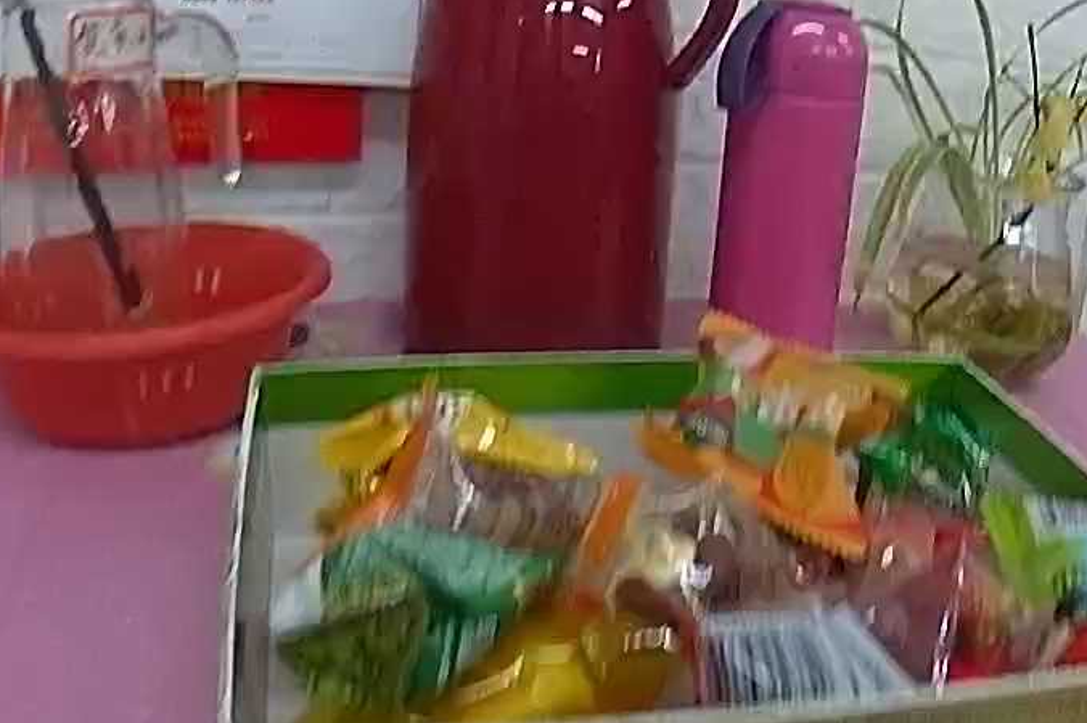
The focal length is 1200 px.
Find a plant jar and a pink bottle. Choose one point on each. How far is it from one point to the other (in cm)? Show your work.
Plant jar: pixel (986, 298), depth ≈ 60.3 cm
Pink bottle: pixel (788, 177), depth ≈ 51.2 cm
Offset in the image plane ≈ 13.0 cm
Depth offset = 60.3 - 51.2 = 9.1 cm
Total distance = sqrt(offset in the image plane^2 + depth offset^2) = sqrt(13.0^2 + 9.1^2) = 15.9 cm
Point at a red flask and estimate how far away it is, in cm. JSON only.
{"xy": [552, 73], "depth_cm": 51.6}
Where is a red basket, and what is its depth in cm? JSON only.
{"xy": [134, 347], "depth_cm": 44.7}
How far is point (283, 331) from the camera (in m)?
0.50
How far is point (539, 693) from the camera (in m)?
0.28
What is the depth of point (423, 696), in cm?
27.2
